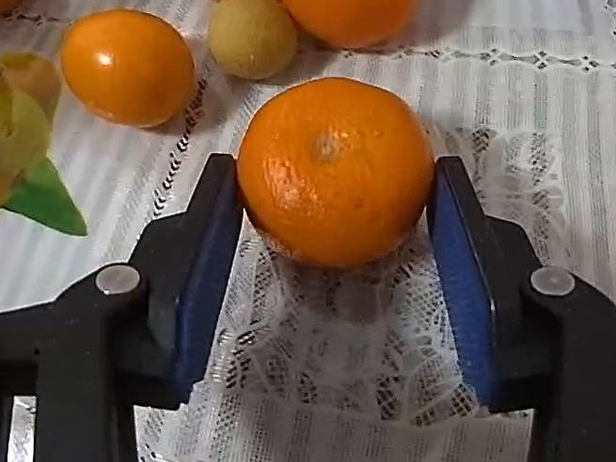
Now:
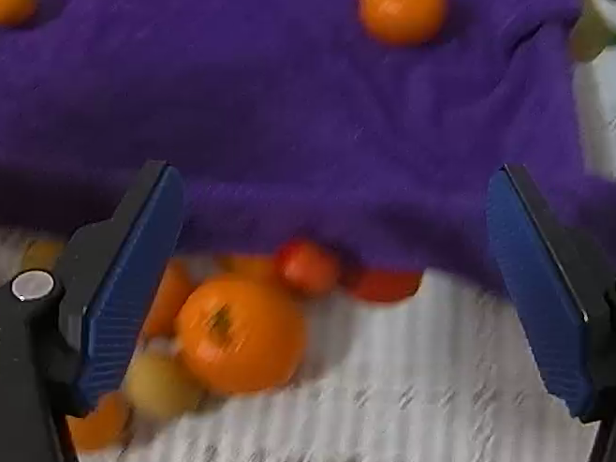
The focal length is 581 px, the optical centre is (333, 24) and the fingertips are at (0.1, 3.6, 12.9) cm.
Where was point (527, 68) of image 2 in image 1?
out of view
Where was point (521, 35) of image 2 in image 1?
out of view
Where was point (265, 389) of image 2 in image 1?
[374, 44]
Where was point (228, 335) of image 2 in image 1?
out of view
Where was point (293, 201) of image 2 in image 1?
out of view
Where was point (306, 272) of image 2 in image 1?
out of view
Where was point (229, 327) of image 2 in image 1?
out of view
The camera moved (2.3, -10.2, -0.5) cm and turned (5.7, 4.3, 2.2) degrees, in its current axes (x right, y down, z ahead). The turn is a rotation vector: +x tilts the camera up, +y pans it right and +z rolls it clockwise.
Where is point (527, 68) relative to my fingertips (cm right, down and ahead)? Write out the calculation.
Same point in image 1: out of view, so can't triangulate
Estimated depth ~ 24.4 cm
Right of the camera ~ 8.5 cm
Down from the camera ~ 1.9 cm
From the fingertips = (right, down, depth) - fingertips = (8.5, 1.9, 24.4) - (0.1, 3.6, 12.9) = (8.4, -1.7, 11.5) cm
Between the fingers? no
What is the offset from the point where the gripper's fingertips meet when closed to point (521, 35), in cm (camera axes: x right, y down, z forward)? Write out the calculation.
Same point in image 1: out of view, so can't triangulate
Estimated depth ~ 25.1 cm
Right of the camera ~ 8.4 cm
Down from the camera ~ 0.5 cm
From the fingertips = (right, down, depth) - fingertips = (8.4, 0.5, 25.1) - (0.1, 3.6, 12.9) = (8.3, -3.1, 12.2) cm
Between the fingers? no
